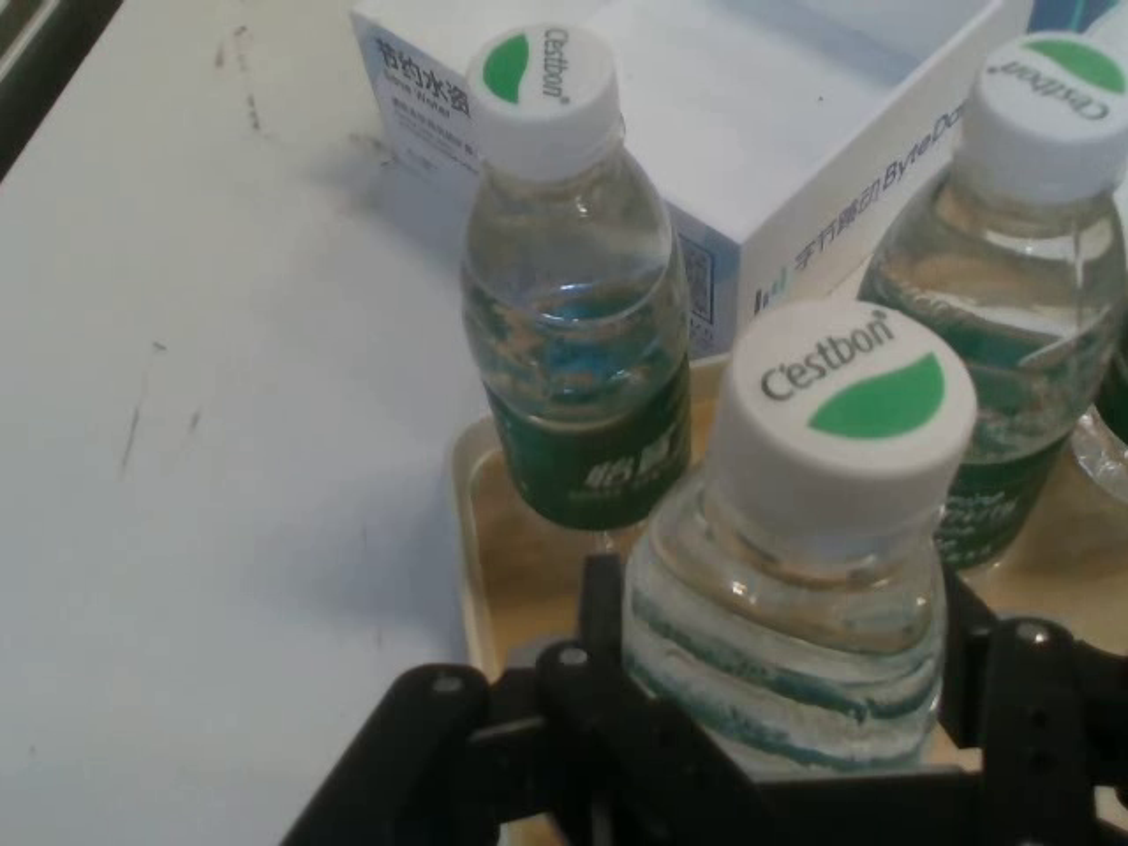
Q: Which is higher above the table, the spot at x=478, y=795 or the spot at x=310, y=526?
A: spot at x=478, y=795
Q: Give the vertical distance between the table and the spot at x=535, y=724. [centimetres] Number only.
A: 20
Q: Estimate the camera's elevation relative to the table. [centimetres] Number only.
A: 33
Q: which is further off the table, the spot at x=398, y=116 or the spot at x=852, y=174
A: spot at x=852, y=174
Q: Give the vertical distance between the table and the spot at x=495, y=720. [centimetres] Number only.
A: 20
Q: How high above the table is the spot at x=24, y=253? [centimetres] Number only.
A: 0
